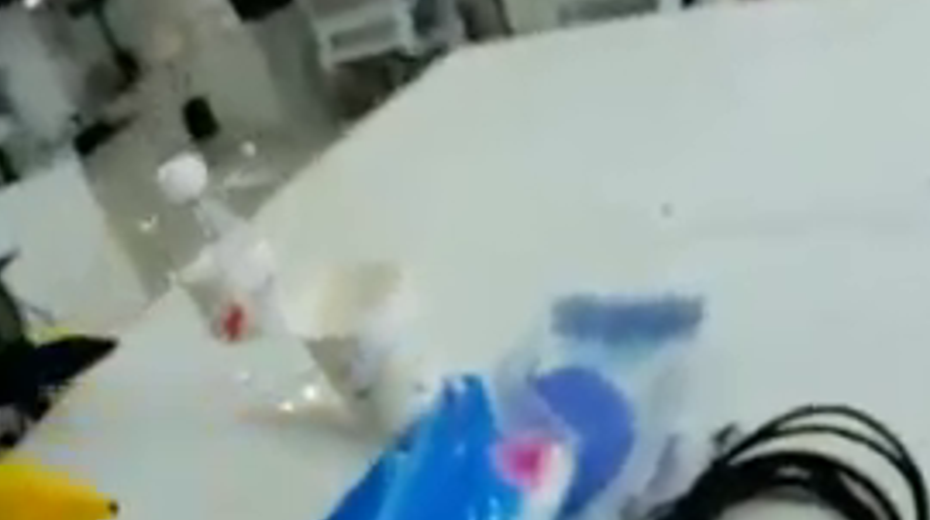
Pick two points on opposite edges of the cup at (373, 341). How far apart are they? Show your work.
Actual size ≈ 6.1 cm
Endpoints: (317, 370), (419, 319)
Size in the image = sqrt((419 - 317)^2 + (370 - 319)^2) = 114 px
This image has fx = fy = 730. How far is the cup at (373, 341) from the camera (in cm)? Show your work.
Distance = focal length * actual size / size in the image = 730 * 6.1 / 114 = 39.1 cm
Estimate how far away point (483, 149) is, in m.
0.741
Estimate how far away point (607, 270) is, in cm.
47.6
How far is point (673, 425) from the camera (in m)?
0.322
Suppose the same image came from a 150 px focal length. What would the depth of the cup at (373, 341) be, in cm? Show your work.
Distance = focal length * actual size / size in the image = 150 * 6.1 / 114 = 8.0 cm
